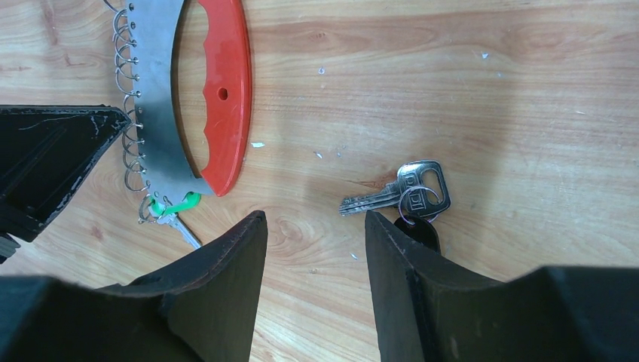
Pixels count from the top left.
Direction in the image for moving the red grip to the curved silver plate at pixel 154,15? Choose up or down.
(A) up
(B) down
A
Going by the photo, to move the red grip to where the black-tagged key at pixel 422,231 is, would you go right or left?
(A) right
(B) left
A
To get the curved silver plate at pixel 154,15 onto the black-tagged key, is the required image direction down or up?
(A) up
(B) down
B
